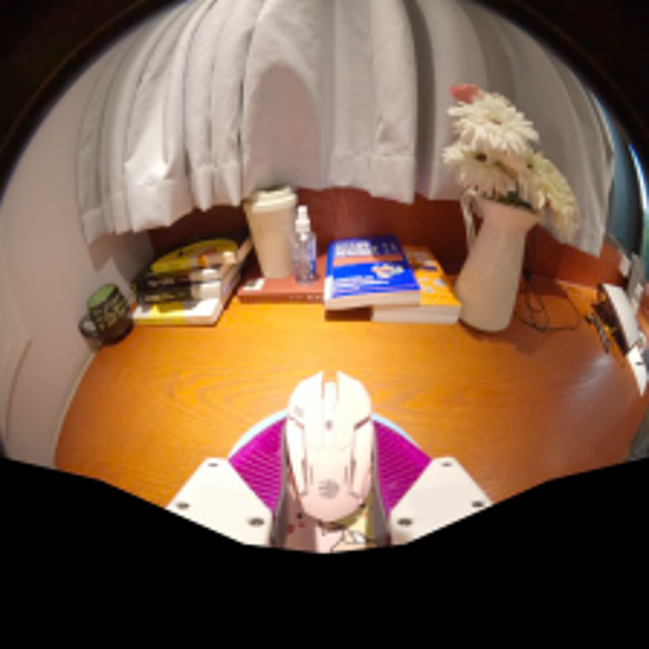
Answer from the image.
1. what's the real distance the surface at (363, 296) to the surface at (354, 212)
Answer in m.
The straight-line distance between the surface at (363, 296) and the surface at (354, 212) is 0.22 m.
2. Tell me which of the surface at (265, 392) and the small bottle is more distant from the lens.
Between the surface at (265, 392) and the small bottle, the object deeper in the scene is the small bottle.
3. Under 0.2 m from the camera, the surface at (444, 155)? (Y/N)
N
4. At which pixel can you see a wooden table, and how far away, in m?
(175, 392), 0.30 m
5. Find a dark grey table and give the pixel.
I can't find the dark grey table in this picture.
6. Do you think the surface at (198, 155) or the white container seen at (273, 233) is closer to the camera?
Checking the surface at (198, 155) against the white container seen at (273, 233), the one with less depth is the surface at (198, 155).
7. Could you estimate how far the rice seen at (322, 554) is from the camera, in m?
I can't tell, because I don't see any rice.
